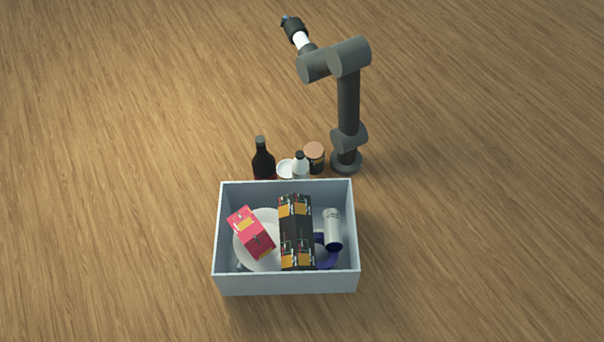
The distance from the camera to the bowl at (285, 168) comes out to 1.51 meters.
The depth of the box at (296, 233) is 1.16 meters.
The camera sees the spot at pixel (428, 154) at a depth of 1.54 meters.
